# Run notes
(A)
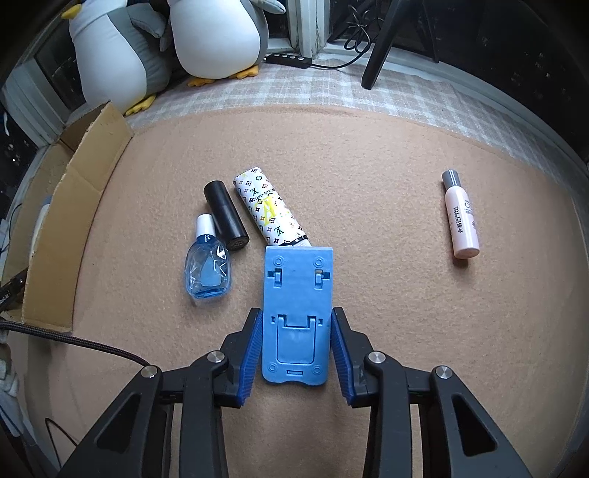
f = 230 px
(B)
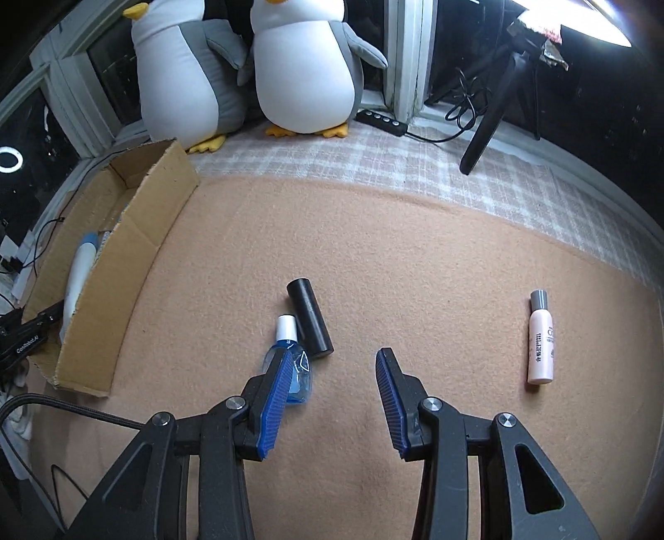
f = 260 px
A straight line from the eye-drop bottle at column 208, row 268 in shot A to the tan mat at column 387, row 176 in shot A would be 15 cm long.
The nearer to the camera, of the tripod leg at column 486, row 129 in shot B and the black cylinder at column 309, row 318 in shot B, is the black cylinder.
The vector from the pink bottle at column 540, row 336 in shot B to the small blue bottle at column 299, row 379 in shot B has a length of 17 cm.
